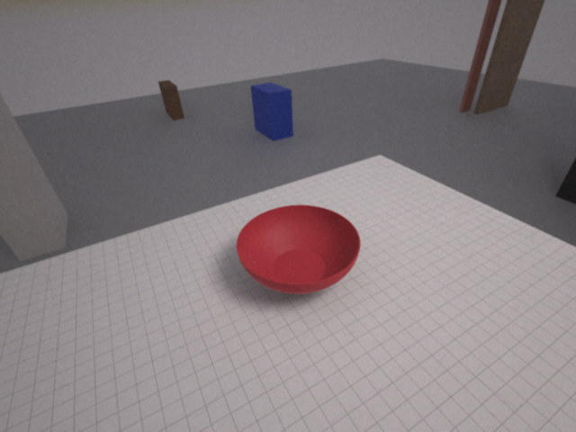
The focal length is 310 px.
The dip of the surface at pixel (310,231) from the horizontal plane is 42 degrees.
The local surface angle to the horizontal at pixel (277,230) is 47 degrees.
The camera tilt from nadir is 55 degrees.
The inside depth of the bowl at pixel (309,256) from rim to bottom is 3.9 cm.
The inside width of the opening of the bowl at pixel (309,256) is 11.9 cm.
